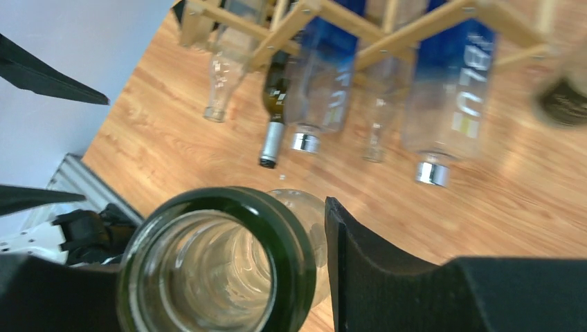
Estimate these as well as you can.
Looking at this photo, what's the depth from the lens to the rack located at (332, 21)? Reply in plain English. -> The rack located at (332, 21) lies at roughly 325 mm from the camera.
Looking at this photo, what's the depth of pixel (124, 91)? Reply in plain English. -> Pixel (124, 91) lies at roughly 716 mm from the camera.
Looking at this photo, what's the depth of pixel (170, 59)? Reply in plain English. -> Pixel (170, 59) lies at roughly 685 mm from the camera.
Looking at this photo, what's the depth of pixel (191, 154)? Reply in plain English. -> Pixel (191, 154) lies at roughly 611 mm from the camera.
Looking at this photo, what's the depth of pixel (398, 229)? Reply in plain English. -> Pixel (398, 229) lies at roughly 451 mm from the camera.
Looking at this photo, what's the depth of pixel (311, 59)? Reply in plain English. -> Pixel (311, 59) lies at roughly 385 mm from the camera.
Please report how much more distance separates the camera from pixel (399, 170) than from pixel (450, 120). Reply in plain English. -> Pixel (399, 170) sits deeper in the scene than pixel (450, 120), by 171 mm.
